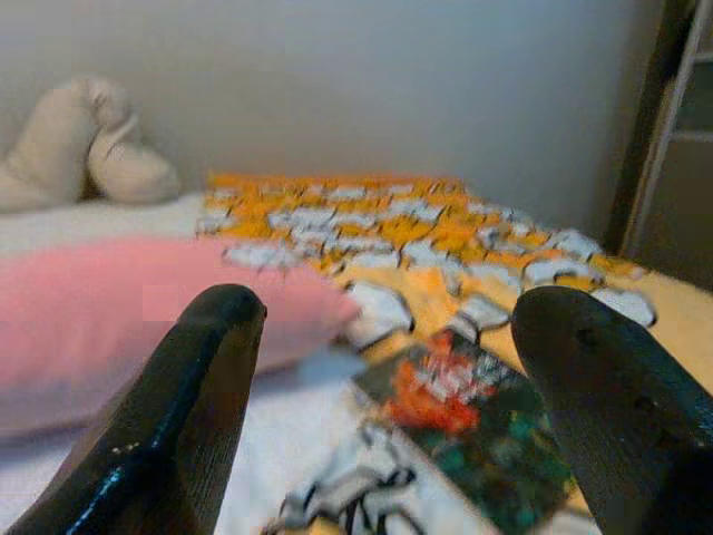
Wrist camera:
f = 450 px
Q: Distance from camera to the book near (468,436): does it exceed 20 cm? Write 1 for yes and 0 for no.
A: 1
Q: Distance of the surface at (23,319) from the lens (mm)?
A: approximately 363 mm
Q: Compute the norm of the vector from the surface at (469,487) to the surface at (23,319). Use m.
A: approximately 0.377 m
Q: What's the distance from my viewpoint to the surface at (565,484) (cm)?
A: approximately 33.9 cm
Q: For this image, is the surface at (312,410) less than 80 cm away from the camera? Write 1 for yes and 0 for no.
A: 1
